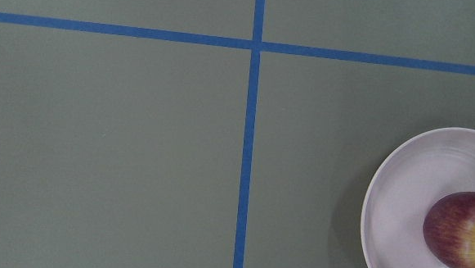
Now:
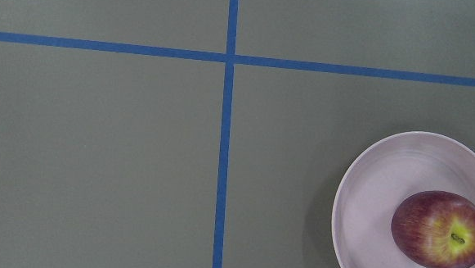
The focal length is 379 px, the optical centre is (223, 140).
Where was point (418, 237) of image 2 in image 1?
[455, 241]
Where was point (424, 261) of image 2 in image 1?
[460, 267]
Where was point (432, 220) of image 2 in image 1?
[470, 223]
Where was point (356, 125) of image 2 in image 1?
[388, 120]
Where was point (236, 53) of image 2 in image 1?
[263, 40]
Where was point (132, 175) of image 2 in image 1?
[151, 167]
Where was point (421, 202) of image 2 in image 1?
[459, 203]
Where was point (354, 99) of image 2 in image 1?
[387, 92]
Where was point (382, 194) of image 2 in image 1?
[414, 193]
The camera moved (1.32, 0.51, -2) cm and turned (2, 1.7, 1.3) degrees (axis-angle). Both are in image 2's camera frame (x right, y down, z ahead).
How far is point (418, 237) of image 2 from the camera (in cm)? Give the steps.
In image 1: (455, 241)
Lens distortion: small
Corrected for the turn = (455, 241) rotated by (-2, -1.7, -1.3) degrees = (444, 248)
Parallax in x = 444 - 418 = 26 px
Pixels from centre = 444 - 223 = 221 px
Depth = (focal length × move right - pixels from centre × move ahead) / parallax = (379 × 1.32 - 221 × (-2)) / 26 = (500.28 - (-442)) / 26 = 942.28 / 26 = 36.2 cm
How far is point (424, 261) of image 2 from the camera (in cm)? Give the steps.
In image 1: (460, 267)
Lens distortion: small
Corrected for the turn = (460, 267) rotated by (-2, -1.7, -1.3) degrees = (450, 274)
Parallax in x = 450 - 424 = 26 px
Pixels from centre = 450 - 223 = 227 px
Depth = (focal length × move right - pixels from centre × move ahead) / parallax = (379 × 1.32 - 227 × (-2)) / 26 = (500.28 - (-454)) / 26 = 954.28 / 26 = 36.7 cm
